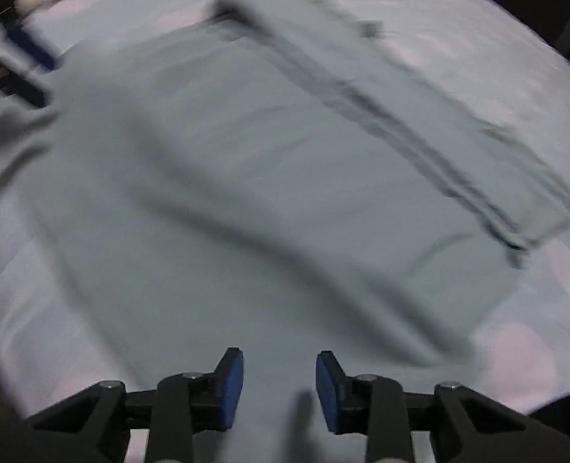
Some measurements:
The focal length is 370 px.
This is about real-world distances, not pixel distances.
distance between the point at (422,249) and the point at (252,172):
13.3 centimetres
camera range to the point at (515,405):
20.5 centimetres
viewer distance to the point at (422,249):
26.2 centimetres
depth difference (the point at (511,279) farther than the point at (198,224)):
3.6 centimetres
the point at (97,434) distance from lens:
6.0 centimetres
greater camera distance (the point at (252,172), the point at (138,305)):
The point at (252,172)
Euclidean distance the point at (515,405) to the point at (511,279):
10.7 centimetres
